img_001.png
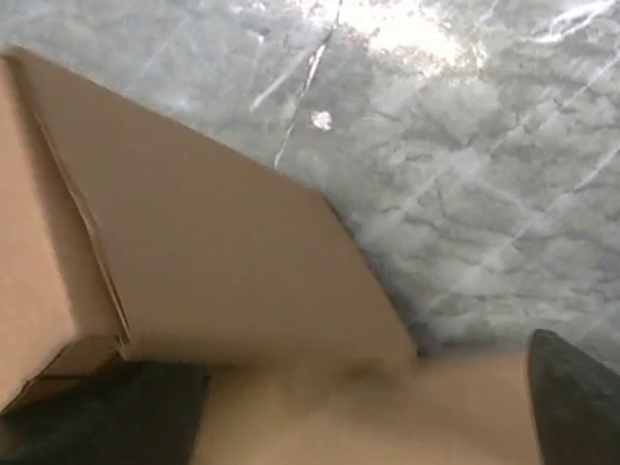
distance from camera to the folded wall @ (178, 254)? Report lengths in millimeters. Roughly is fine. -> The depth is 117 millimeters.
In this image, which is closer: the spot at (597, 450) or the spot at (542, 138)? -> The spot at (597, 450), it seems.
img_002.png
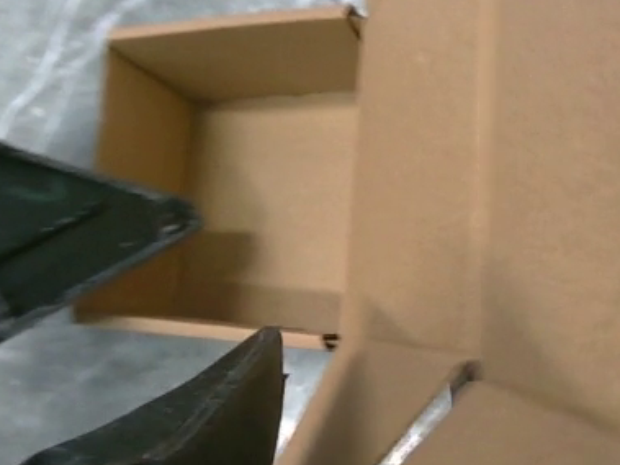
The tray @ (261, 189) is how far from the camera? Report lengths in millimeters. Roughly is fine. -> 285 millimeters or so.
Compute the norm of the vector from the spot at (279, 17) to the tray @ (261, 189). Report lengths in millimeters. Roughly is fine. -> Just about 81 millimeters.
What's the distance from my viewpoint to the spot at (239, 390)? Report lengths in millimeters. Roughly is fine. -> The camera is 110 millimeters from the spot at (239, 390).
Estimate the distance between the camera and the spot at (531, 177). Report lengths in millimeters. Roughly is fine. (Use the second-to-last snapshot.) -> About 179 millimeters.
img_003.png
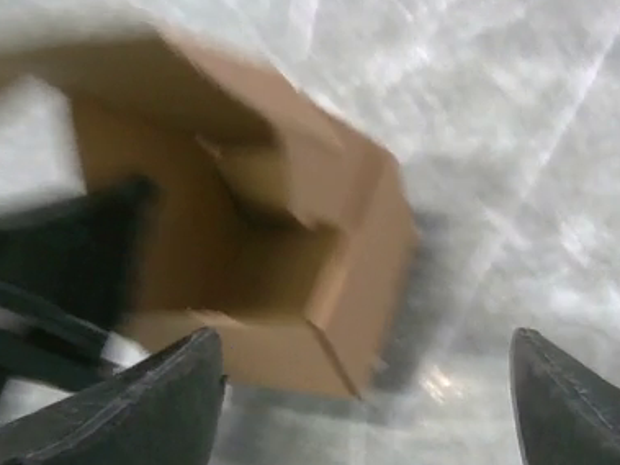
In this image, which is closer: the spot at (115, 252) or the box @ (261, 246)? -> I'd say the spot at (115, 252).
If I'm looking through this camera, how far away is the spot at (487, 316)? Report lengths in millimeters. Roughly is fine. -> Depth: 320 millimeters.
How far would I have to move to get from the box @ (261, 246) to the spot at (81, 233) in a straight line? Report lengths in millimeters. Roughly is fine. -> It comes to 116 millimeters.
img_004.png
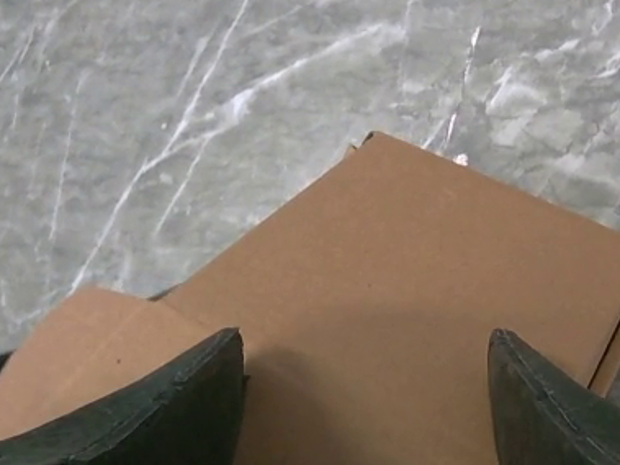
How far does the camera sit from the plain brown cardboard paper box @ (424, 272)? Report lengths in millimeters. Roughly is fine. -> Approximately 183 millimeters.
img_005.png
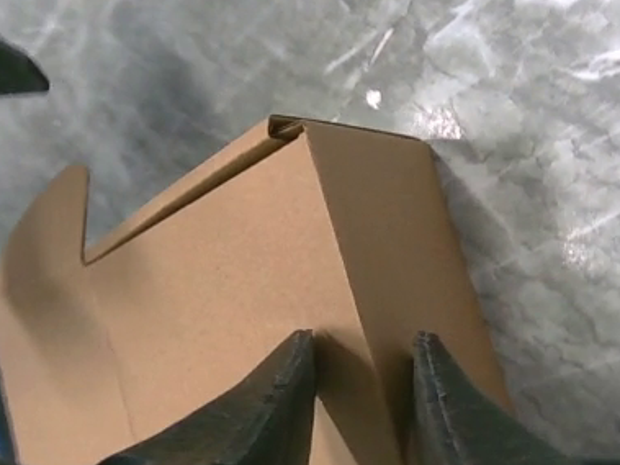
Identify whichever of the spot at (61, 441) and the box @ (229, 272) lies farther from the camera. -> The spot at (61, 441), by depth.
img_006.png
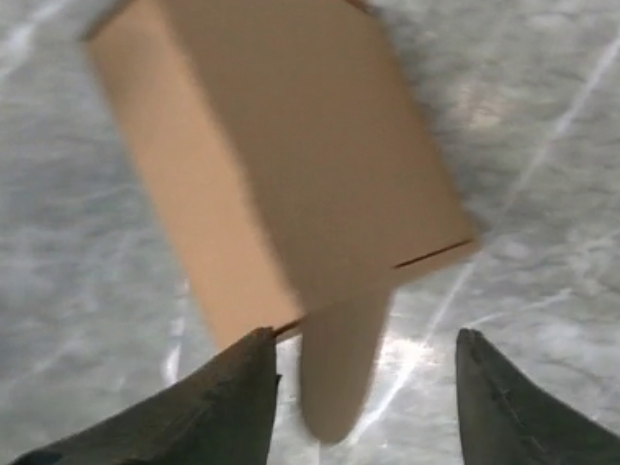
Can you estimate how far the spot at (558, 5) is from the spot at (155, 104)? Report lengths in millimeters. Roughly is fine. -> Best guess: 157 millimeters.
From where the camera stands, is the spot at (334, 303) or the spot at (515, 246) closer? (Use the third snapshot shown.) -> The spot at (334, 303) is closer.
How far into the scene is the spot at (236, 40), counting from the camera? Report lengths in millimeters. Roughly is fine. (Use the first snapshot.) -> Maybe 203 millimeters.
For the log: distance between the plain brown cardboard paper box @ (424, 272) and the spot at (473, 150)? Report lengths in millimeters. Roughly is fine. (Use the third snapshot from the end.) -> ~110 millimeters
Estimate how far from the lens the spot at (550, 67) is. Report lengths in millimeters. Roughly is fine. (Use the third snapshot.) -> I'd estimate 364 millimeters.
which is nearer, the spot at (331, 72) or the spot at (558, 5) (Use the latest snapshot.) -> Going with the spot at (331, 72).
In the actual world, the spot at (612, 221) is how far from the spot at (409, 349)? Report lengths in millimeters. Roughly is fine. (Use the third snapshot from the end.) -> My estimate is 128 millimeters.
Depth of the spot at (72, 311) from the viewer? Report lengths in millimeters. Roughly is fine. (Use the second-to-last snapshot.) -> 213 millimeters, roughly.
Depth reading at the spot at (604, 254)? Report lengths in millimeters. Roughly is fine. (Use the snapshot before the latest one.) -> I'd say 157 millimeters.
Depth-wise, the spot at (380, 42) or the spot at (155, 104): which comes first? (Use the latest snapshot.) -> The spot at (155, 104), by the look of it.
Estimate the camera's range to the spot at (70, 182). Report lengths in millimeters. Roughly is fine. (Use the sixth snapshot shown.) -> Estimated at 344 millimeters.
